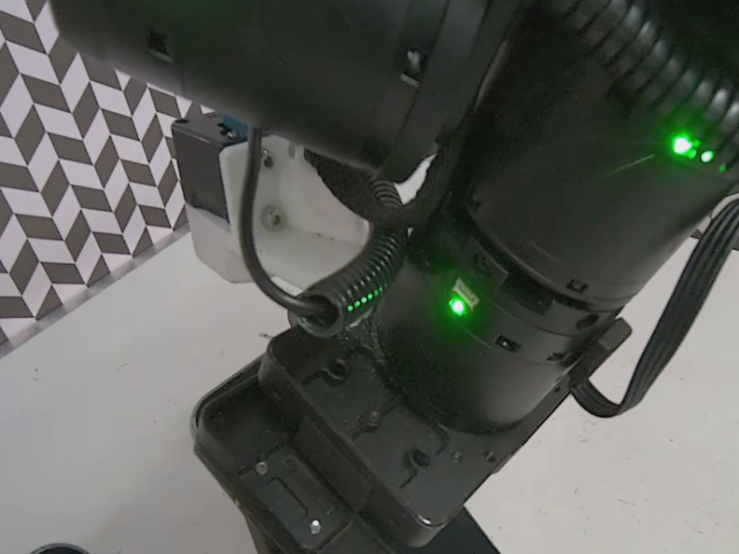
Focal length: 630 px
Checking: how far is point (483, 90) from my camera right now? 0.129 m
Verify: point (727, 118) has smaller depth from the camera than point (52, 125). yep
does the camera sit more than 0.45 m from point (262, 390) nope
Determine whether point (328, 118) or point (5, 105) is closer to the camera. point (328, 118)
